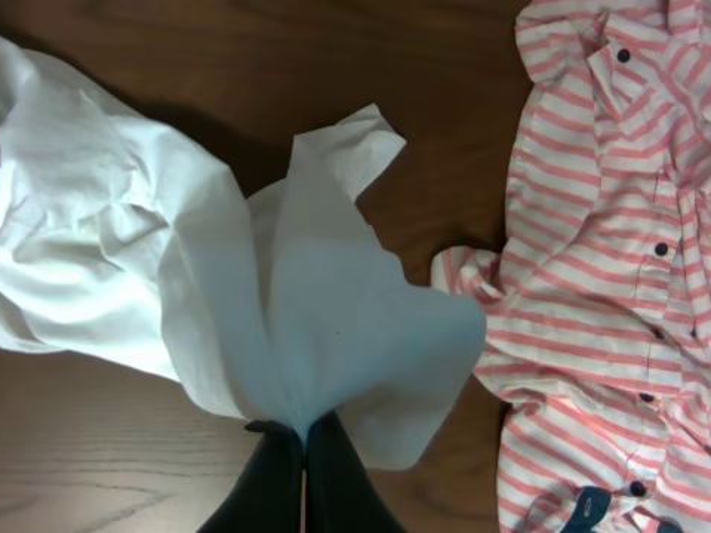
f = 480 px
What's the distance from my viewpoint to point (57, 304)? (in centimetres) Roughly 35.4 cm.
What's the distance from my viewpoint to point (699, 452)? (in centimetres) Roughly 47.0 cm.
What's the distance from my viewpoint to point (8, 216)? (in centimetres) Roughly 33.4 cm.
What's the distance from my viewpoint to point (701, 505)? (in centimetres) Roughly 46.6 cm.
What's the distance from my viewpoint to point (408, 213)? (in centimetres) Roughly 44.7 cm.
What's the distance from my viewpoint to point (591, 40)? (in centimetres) Roughly 47.1 cm.
